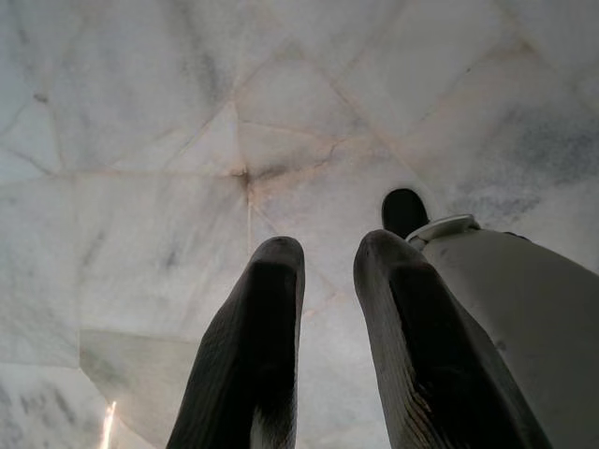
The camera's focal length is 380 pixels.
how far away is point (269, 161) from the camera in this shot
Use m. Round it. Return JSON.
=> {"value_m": 0.67}
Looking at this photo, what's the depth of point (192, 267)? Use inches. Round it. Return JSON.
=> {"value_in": 29}
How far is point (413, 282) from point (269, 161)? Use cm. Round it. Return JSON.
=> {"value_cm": 62}
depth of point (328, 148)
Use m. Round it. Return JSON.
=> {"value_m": 0.65}
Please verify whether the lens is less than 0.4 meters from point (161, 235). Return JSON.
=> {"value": false}
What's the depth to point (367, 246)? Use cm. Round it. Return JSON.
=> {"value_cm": 9}
